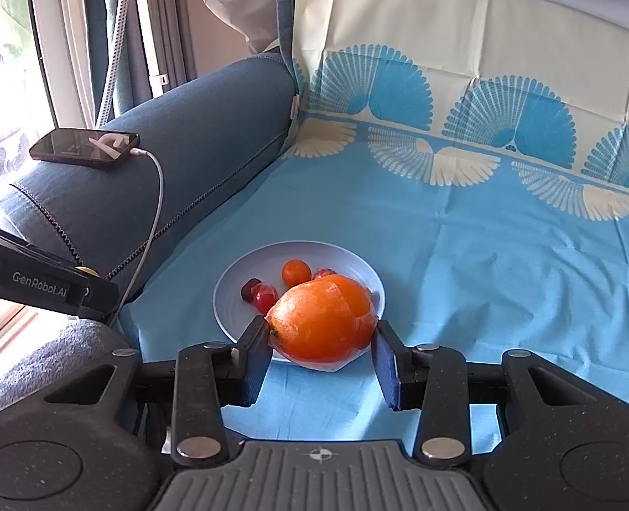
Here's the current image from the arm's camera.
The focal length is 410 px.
Report the depth value at the large orange fruit near (322, 324). Answer in centimeters. A rough figure will do. Close to 12 cm.
For this image, determine the depth of pixel (585, 62). Answer in centimeters. A rough figure will do. The depth is 60 cm.
Is pixel (468, 291) set back farther from the camera than pixel (276, 135)? Reply YES or NO. NO
Between pixel (585, 62) and the large orange fruit near (322, 324), how far is it in centimeters? A rough figure will do. It comes to 79 cm.
Depth estimate for pixel (289, 208), please. Answer in centimeters. A rough figure will do. It's about 65 cm away.
depth from camera for pixel (214, 328)
Answer in centimeters. A rough figure will do. 47 cm or so.
Distance from camera: which is greater, pixel (77, 173) or pixel (9, 68)? Pixel (9, 68) is farther.
